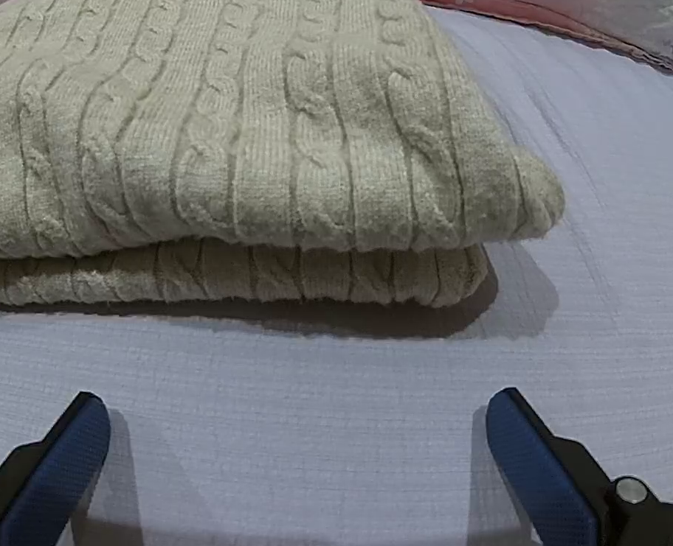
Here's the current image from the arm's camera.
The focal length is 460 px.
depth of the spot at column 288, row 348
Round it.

Roughly 0.13 m.

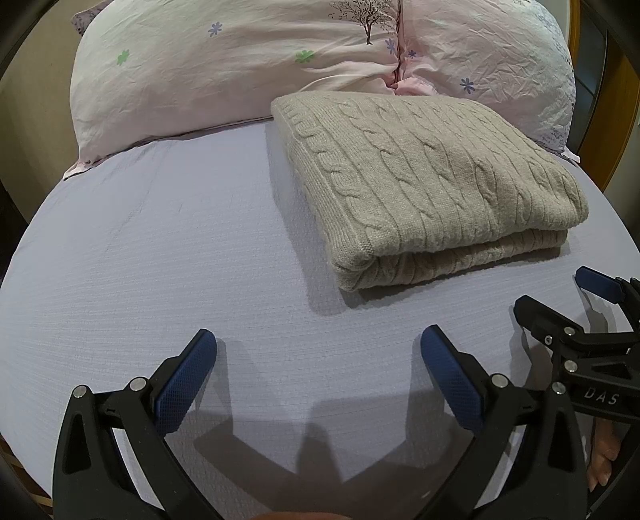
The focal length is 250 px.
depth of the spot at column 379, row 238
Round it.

Roughly 0.10 m.

